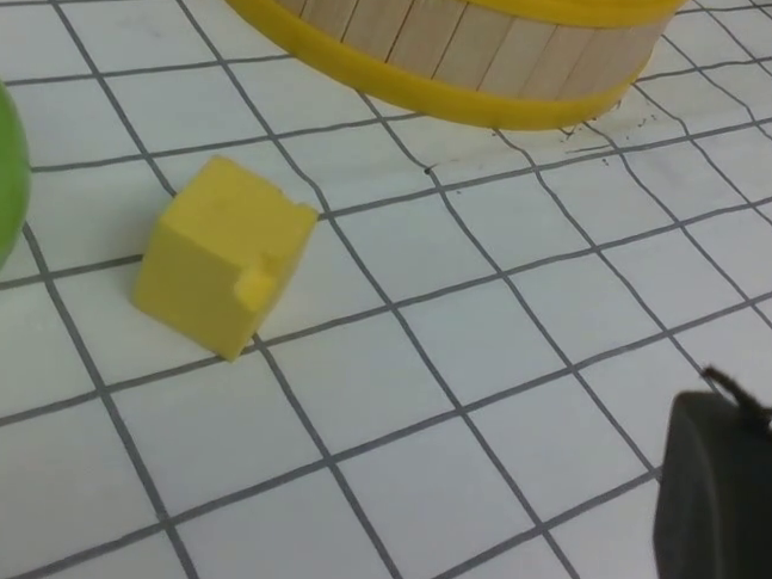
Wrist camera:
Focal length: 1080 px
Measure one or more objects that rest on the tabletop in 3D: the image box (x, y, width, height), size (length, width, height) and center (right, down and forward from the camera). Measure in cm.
yellow cube: [132, 156, 185, 205], [3.6, 3.5, 3.4], [-4.5, -0.6, 29.9] cm

